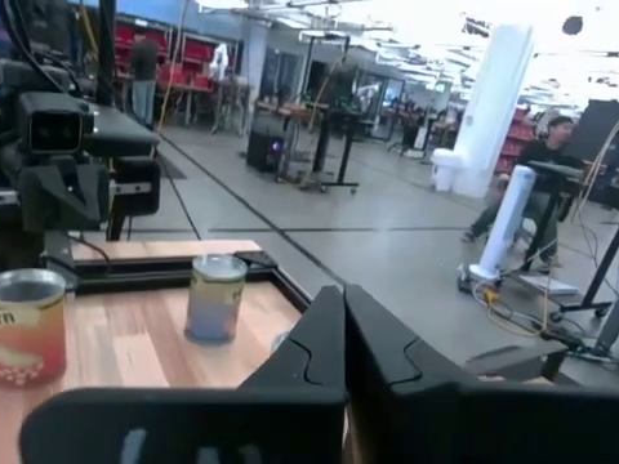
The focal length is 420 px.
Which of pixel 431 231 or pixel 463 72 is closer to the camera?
pixel 431 231

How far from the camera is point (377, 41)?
525.7cm

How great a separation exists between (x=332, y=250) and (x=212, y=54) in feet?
10.82

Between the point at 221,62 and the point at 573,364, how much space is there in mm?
4802

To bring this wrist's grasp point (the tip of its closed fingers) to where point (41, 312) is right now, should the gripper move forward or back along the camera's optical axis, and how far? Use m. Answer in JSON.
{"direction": "forward", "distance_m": 0.273}

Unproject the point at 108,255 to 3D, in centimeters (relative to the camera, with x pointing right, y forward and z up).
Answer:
(-32.5, 66.1, -3.9)

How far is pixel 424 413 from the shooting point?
51mm

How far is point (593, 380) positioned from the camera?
2.23 metres

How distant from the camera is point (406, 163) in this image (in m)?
5.65

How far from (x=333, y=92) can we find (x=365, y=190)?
1257mm

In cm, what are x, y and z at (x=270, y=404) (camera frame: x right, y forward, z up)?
(-0.3, 3.5, -1.4)

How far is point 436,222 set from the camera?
458.8cm

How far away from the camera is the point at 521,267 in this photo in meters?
3.40

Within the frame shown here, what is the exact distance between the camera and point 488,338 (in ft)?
8.19

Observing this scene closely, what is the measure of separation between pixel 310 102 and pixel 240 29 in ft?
4.11

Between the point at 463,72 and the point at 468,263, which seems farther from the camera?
the point at 463,72

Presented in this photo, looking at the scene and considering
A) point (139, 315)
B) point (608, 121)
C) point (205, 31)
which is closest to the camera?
point (139, 315)

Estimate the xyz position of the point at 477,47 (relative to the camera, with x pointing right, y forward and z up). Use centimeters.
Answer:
(207.2, 520.7, 228.6)

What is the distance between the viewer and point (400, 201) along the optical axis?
200.03 inches

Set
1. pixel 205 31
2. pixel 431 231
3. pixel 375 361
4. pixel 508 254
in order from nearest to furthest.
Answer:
pixel 375 361, pixel 508 254, pixel 431 231, pixel 205 31

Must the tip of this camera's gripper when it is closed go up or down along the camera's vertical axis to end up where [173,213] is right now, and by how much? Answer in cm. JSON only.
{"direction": "up", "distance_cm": 16.7}

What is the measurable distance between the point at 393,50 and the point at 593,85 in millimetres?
2235

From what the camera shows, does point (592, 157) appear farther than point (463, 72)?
No

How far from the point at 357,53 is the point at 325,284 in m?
3.65

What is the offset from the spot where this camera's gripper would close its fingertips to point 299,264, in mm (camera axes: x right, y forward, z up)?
(-79, 2853, -214)

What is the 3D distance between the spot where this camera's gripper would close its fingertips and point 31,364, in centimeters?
41.1

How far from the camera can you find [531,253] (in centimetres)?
333.8
